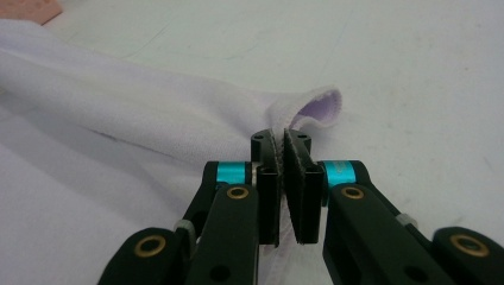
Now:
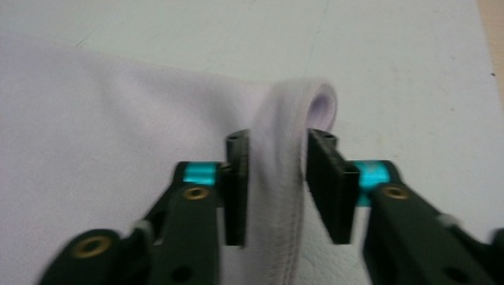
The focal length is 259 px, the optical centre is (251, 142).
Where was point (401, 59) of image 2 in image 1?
[425, 29]
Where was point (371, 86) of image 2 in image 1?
[392, 52]
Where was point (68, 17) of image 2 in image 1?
[151, 13]
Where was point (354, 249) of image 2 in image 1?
hidden
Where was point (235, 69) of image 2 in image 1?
[278, 44]
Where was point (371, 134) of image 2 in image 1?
[385, 89]
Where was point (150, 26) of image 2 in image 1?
[212, 16]
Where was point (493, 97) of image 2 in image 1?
out of view
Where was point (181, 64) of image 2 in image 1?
[235, 43]
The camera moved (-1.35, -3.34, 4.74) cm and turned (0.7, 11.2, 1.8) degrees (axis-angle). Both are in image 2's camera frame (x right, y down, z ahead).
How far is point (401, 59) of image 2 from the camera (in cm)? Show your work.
In image 1: (425, 29)
Lens distortion: small
Without the rotation = (425, 29) rotated by (-0.7, -11.2, -1.8) degrees = (356, 40)
Disparity in x = 356 - 401 = -45 px
Pixels from centre = 356 - 251 = 105 px
Depth = (focal length * move right - pixels from centre * move ahead) / disparity = (259 * (-1.35) - 105 * 4.74) / (-45) = (-349.65 - 497.7) / (-45) = -847.35 / (-45) = 18.8 cm
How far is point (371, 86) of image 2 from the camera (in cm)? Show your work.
In image 1: (392, 52)
Lens distortion: small
Without the rotation = (392, 52) rotated by (-0.7, -11.2, -1.8) degrees = (329, 59)
Disparity in x = 329 - 371 = -42 px
Pixels from centre = 329 - 251 = 78 px
Depth = (focal length * move right - pixels from centre * move ahead) / disparity = (259 * (-1.35) - 78 * 4.74) / (-42) = (-349.65 - 369.72) / (-42) = -719.37 / (-42) = 17.1 cm
